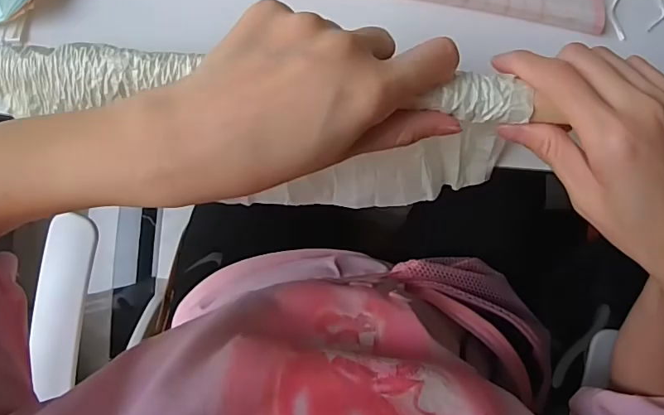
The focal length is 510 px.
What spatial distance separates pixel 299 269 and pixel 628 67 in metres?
0.35

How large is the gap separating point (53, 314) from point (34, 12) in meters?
0.27

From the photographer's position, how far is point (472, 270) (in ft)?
1.63

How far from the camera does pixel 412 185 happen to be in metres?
0.28

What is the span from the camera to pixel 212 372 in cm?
25.5

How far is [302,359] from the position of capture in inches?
10.97

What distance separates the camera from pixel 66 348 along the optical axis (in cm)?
41.4

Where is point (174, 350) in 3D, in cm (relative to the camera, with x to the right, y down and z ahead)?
(-9.1, 8.7, 28.3)

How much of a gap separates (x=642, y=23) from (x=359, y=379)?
12.28 inches

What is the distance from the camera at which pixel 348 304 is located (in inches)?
14.92

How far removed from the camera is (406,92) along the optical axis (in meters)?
0.20

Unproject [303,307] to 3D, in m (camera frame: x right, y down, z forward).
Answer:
(-0.020, 0.073, 0.369)

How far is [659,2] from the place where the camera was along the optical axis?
30.8 cm

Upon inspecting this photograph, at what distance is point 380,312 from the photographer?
37.9 centimetres

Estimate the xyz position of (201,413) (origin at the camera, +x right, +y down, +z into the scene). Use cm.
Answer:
(-6.1, 10.0, 22.4)
